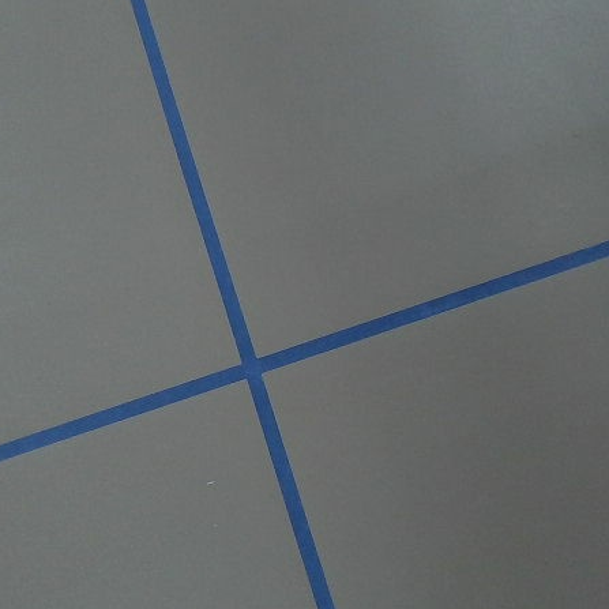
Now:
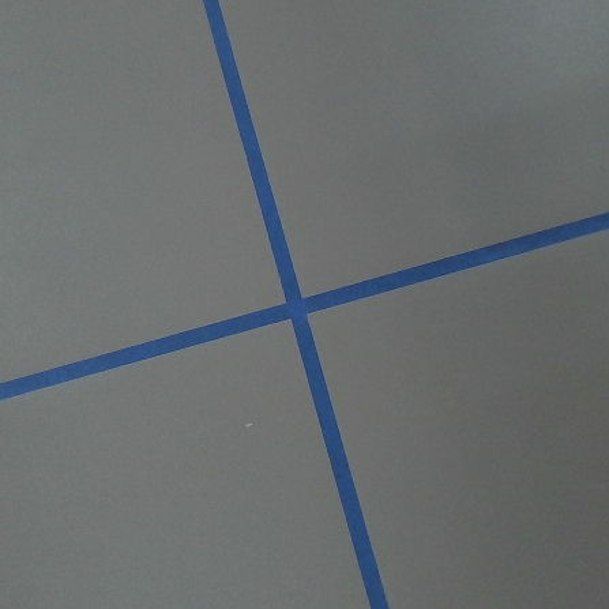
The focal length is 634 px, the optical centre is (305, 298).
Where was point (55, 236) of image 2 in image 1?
[21, 310]
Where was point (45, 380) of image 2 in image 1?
[15, 449]
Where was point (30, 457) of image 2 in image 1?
[2, 524]
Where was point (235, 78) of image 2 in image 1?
[187, 154]
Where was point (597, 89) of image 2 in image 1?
[522, 150]
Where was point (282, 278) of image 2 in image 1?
[237, 340]
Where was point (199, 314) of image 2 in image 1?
[160, 378]
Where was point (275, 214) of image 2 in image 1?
[229, 280]
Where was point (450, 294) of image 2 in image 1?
[395, 348]
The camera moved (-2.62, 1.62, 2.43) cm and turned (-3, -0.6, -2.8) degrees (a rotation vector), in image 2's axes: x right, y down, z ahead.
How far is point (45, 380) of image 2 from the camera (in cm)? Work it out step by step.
Match in image 1: (15, 449)
Lens distortion: small
With the camera's turn undone = (15, 449) rotated by (3, 0.6, 2.8) degrees = (20, 400)
Shift in x = 20 - 45 = -25 px
Pixels from centre = 20 - 305 = -285 px
Depth = (focal length × move right - pixels from centre × move ahead) / shift = (634 × (-2.62) - (-285) × 2.43) / (-25) = (-1661.08 - (-692.55)) / (-25) = -968.53 / (-25) = 38.7 cm
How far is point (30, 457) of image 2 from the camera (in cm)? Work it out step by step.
Match in image 1: (2, 524)
Lens distortion: small
With the camera's turn undone = (2, 524) rotated by (3, 0.6, 2.8) degrees = (5, 472)
Shift in x = 5 - 30 = -25 px
Pixels from centre = 5 - 305 = -300 px
Depth = (focal length × move right - pixels from centre × move ahead) / shift = (634 × (-2.62) - (-300) × 2.43) / (-25) = (-1661.08 - (-729)) / (-25) = -932.08 / (-25) = 37.3 cm
